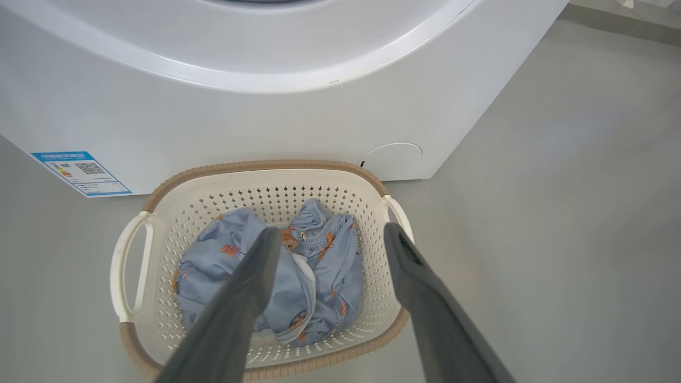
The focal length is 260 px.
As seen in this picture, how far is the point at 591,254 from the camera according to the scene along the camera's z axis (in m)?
0.488

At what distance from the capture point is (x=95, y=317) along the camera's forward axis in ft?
1.073

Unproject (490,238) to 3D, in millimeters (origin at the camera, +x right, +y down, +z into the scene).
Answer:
(273, 95, 472)

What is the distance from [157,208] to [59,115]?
13.0cm

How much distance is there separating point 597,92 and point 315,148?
1.008 m

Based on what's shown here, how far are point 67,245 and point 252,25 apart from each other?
41.7cm

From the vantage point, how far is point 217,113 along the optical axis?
282mm

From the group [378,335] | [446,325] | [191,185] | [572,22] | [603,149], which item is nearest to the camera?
[446,325]

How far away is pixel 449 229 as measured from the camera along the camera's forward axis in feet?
1.541

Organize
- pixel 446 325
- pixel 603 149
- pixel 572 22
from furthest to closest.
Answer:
pixel 572 22 → pixel 603 149 → pixel 446 325

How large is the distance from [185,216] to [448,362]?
1.136 ft

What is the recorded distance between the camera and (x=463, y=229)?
0.474m

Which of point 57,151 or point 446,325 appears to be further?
point 57,151

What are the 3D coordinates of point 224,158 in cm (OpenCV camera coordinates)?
(-15.3, -3.7, 34.7)

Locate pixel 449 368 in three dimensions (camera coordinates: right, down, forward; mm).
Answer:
(26, 42, 60)

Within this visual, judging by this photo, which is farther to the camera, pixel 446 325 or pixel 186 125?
pixel 186 125

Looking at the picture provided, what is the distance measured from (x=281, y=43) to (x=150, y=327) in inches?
11.75

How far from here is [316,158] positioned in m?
0.381

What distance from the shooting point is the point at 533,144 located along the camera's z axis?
62.7 cm

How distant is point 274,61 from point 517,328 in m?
0.502

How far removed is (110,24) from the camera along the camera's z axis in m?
0.201

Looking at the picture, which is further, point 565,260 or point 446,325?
point 565,260

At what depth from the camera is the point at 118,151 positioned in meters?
0.305
